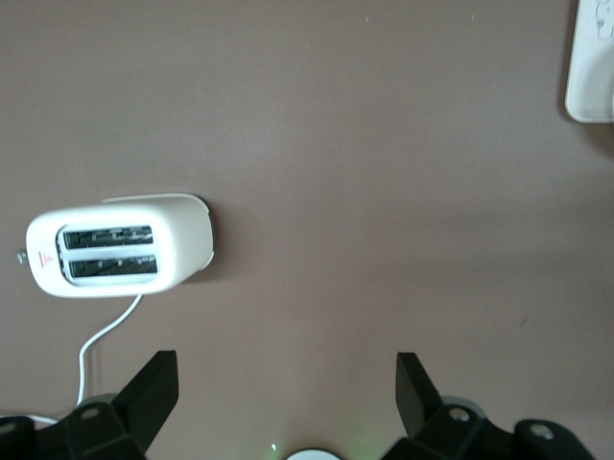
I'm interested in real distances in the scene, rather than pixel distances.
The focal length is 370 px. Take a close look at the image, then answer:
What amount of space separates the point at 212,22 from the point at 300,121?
21.4cm

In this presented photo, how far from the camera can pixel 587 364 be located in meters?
0.652

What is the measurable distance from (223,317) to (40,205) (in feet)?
1.277

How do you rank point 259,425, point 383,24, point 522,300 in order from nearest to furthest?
1. point 383,24
2. point 522,300
3. point 259,425

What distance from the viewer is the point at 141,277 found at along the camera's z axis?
51.9 centimetres

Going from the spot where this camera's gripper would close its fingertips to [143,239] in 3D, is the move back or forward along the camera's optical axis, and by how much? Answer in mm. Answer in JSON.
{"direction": "forward", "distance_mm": 353}

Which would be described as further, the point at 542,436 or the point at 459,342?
the point at 459,342

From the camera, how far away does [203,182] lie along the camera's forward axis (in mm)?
644

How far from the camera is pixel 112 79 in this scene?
626 mm

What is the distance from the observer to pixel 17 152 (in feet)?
2.156

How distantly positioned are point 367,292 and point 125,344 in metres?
0.469

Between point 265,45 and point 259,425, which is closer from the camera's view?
point 265,45

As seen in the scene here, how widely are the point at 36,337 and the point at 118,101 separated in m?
0.481

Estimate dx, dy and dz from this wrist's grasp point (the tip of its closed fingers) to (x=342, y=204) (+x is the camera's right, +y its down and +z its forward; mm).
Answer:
(66, -113, 471)

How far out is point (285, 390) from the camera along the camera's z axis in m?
0.697

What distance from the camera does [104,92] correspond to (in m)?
0.630

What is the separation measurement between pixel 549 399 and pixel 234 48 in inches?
32.41

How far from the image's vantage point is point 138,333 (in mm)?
699

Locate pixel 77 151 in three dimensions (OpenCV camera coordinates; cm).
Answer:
(-41.0, -14.5, 65.0)

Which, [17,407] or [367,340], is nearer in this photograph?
[367,340]

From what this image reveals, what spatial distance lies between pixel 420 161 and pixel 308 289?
292 millimetres

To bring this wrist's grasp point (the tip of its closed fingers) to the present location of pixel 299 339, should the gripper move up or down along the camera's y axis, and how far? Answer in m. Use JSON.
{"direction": "down", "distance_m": 0.131}

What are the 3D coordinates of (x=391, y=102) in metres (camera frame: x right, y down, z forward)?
(0.133, -0.215, 0.603)

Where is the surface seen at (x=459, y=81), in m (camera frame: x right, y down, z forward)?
(0.239, -0.244, 0.591)

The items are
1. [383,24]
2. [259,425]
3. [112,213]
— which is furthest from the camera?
[259,425]

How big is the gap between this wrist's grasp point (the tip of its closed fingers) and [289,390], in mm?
581

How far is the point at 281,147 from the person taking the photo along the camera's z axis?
0.626 metres
